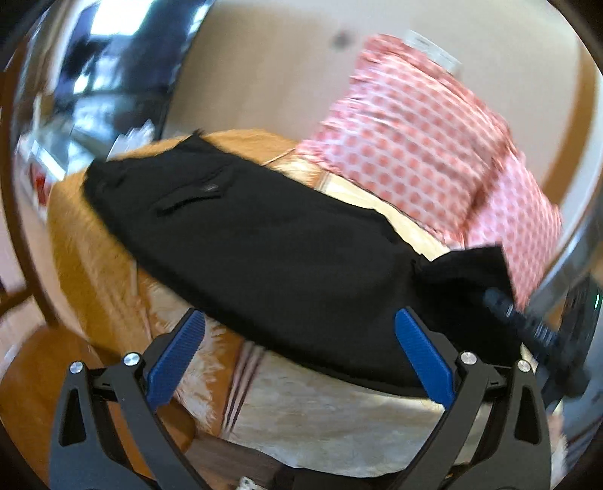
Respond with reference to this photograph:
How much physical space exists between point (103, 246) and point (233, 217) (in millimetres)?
114

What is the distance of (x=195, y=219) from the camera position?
0.155 meters

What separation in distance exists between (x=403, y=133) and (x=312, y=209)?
369mm

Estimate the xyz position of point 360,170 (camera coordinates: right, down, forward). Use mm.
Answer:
(138, -180, 514)

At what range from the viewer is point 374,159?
0.496 meters

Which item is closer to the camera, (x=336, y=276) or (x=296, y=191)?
(x=336, y=276)

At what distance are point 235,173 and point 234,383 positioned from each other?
0.210 metres

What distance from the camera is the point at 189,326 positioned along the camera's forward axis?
92 millimetres

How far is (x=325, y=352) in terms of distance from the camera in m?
0.132

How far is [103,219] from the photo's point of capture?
12.6cm

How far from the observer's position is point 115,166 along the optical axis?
15.0 cm

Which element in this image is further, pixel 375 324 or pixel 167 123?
pixel 167 123

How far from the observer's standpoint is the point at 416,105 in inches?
17.55

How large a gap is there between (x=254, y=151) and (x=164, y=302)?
1.139 feet

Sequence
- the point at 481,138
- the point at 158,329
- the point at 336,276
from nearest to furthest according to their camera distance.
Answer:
the point at 158,329 → the point at 336,276 → the point at 481,138

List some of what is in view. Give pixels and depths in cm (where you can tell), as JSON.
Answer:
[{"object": "cream bedspread", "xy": [320, 414], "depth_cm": 15.6}, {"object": "raised black cloth", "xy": [472, 271]}]

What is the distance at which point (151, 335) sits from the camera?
0.179 meters

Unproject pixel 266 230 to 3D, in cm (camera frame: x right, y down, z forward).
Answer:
(-3.1, -1.4, 20.1)
